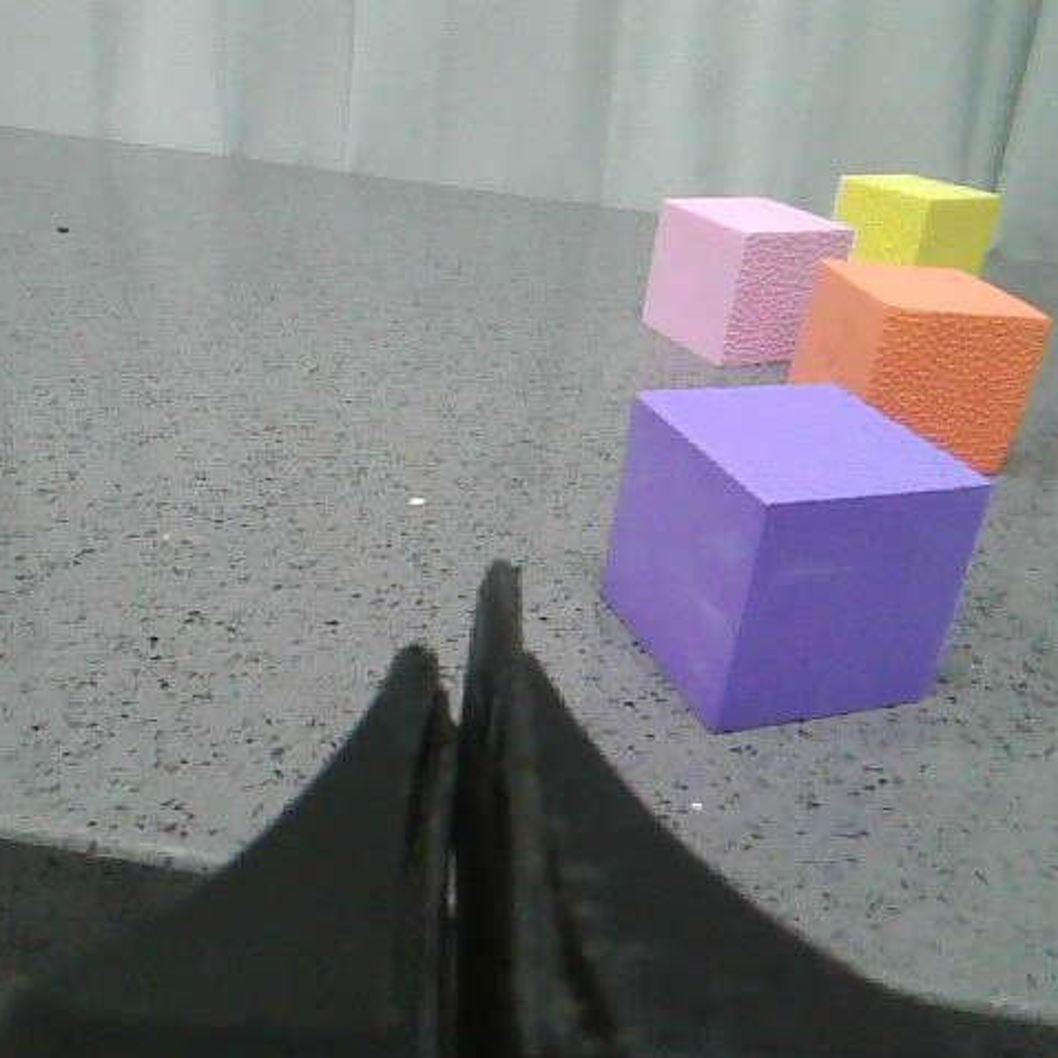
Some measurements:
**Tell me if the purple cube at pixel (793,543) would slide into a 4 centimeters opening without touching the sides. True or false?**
false

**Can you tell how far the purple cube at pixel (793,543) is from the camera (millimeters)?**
228 millimeters from the camera.

